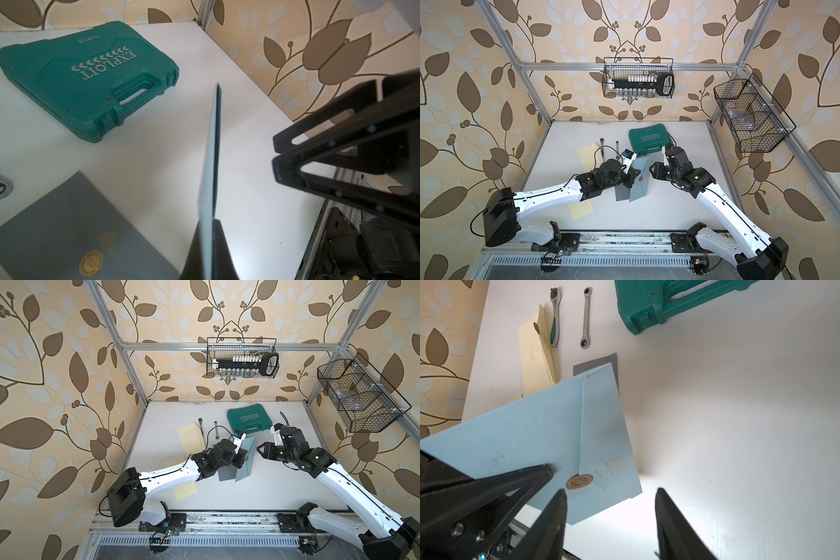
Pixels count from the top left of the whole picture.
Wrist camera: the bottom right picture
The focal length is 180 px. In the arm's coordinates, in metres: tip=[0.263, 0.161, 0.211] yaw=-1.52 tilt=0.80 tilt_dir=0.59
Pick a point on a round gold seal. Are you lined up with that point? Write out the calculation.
Round gold seal: pixel (580, 482)
Spot straight below the gripper: (670, 460)
Error right in the image ≈ -0.071 m
Error up in the image ≈ -0.011 m
Image right, in the arm's axes = (cos(yaw), sin(yaw)) = (cos(-1.52), sin(-1.52)) = (0.051, -0.999)
Image up, in the arm's axes = (-sin(yaw), cos(yaw)) = (0.999, 0.051)
Move = error right * image right + error up * image up = -0.071 * (0.051, -0.999) + (-0.011) * (0.999, 0.051) = (-0.015, 0.070) m
Goal = tip + move = (0.263, 0.161) + (-0.015, 0.070) = (0.248, 0.231) m
Distance to move = sqrt((-0.015)^2 + 0.070^2) = 0.072 m
Lined up (within 0.02 m)? 0.072 >= 0.02, so no
